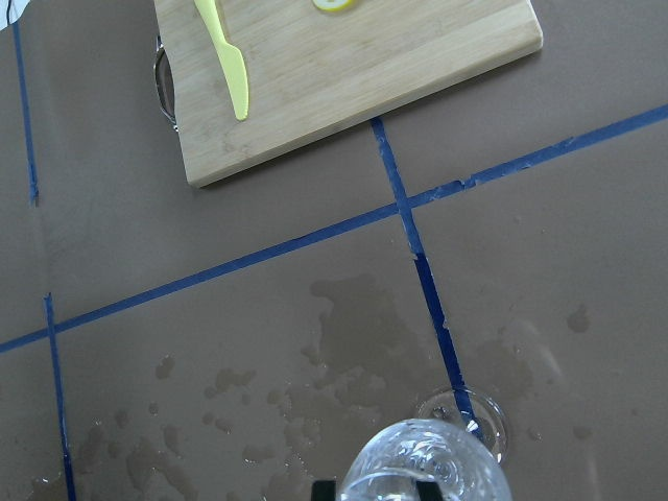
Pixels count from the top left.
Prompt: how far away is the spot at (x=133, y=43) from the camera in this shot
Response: roughly 0.532 meters

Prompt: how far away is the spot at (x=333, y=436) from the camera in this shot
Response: roughly 0.396 meters

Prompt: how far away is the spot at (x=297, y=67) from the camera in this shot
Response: roughly 0.435 meters

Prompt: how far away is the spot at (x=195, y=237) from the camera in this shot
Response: roughly 0.469 meters

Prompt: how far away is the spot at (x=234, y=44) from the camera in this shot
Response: roughly 0.461 meters

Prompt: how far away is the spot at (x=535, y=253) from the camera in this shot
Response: roughly 0.361 meters

